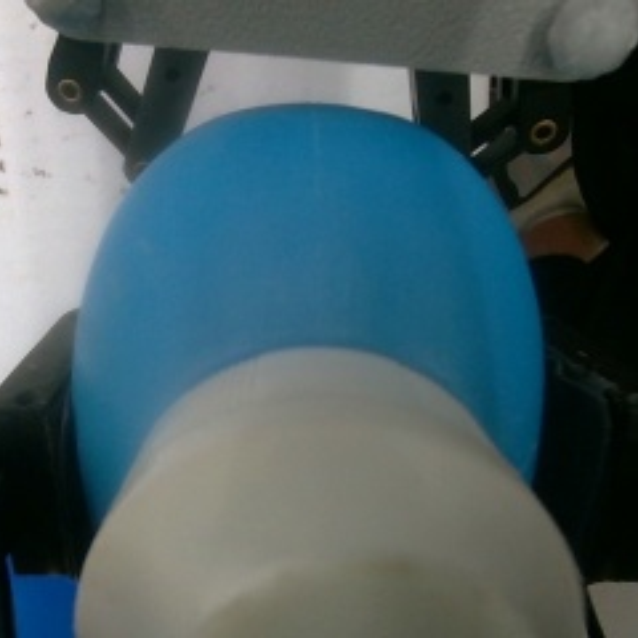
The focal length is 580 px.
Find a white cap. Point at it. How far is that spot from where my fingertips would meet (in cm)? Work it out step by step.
Where the fingertips would meet: at (299, 358), depth ≈ 11.4 cm
White cap: at (325, 511), depth ≈ 4.7 cm
Forward = object depth − fingertip depth = 4.7 − 11.4 = -6.7 cm
Right of the fingertips ≈ -0.4 cm
Down from the fingertips ≈ 0.8 cm
Straight-line distance = √(forward² + right² + down²) = √((-6.7)² + (-0.4)² + 0.8²) = 6.8 cm
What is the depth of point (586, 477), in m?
0.077
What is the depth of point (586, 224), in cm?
61.5
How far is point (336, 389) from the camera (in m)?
0.058
